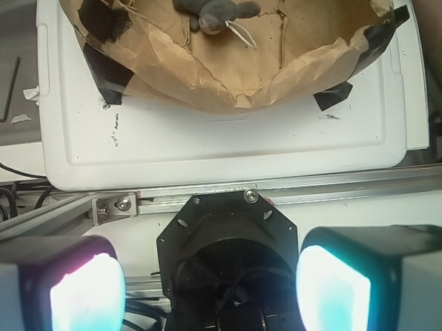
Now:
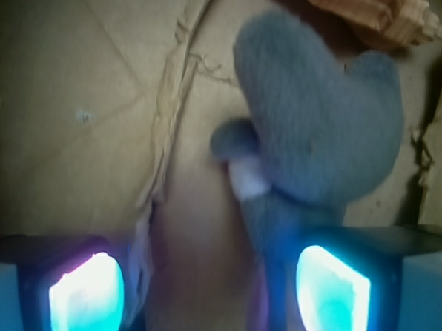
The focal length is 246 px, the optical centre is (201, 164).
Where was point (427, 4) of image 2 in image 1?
out of view
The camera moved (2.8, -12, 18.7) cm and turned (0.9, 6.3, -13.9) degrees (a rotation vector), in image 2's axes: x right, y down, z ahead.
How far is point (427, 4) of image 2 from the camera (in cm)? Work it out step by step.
In image 1: out of view, so can't triangulate
Estimated depth ≈ 6.8 cm
